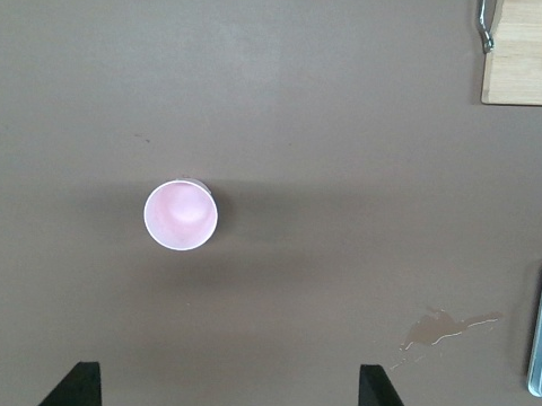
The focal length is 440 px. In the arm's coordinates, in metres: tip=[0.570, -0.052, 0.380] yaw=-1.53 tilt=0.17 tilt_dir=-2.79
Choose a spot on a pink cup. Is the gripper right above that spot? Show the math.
Pink cup: at (180, 210)
Going straight down, the gripper lands at: (235, 182)
Offset right in the picture ~ -0.069 m
Offset up in the picture ~ -0.032 m
Picture right, in the arm's axes = (cos(yaw), sin(yaw)) = (cos(-1.53), sin(-1.53)) = (0.041, -0.999)
Picture up, in the arm's axes = (-sin(yaw), cos(yaw)) = (0.999, 0.041)
Move = offset right * picture right + offset up * picture up = -0.069 * (0.041, -0.999) + (-0.032) * (0.999, 0.041) = (-0.035, 0.068) m
Goal = tip + move = (0.570, -0.052) + (-0.035, 0.068) = (0.535, 0.016) m
Length of the move = sqrt((-0.035)**2 + 0.068**2) = 0.076 m
Lined up (within 0.02 m)? 0.076 >= 0.02, so no
